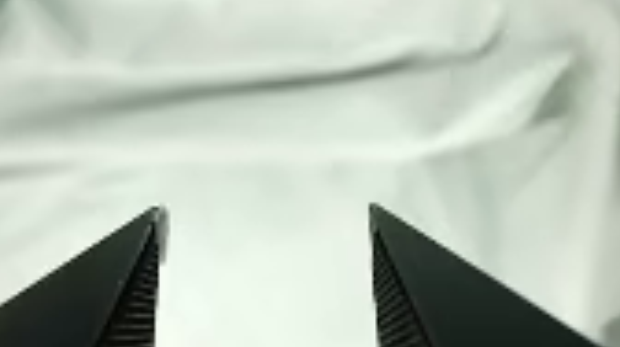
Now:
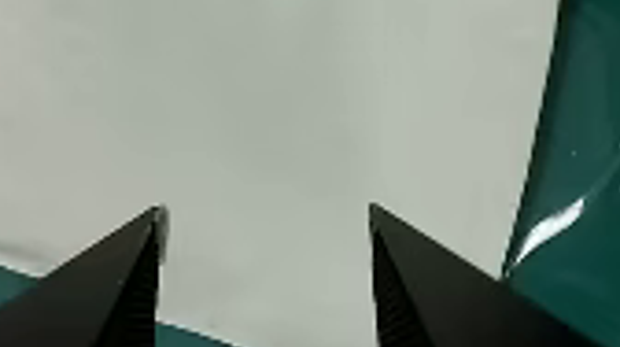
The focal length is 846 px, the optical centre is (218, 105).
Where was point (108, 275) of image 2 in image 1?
on the gripper
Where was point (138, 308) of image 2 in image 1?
on the gripper
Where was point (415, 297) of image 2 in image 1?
on the gripper
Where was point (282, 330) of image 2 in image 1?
out of view
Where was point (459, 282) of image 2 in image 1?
on the gripper
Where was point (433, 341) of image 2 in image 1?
on the gripper
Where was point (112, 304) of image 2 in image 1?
on the gripper
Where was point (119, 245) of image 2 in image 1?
on the gripper
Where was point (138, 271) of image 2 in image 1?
on the gripper
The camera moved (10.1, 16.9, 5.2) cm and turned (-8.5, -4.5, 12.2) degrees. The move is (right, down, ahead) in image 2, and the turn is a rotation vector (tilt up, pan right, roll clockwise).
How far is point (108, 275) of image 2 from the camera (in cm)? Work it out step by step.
Same point in image 1: it moves with the camera, so can't triangulate
Depth ≈ 13.3 cm
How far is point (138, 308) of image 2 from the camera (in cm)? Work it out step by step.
Same point in image 1: it moves with the camera, so can't triangulate
Depth ≈ 14.5 cm
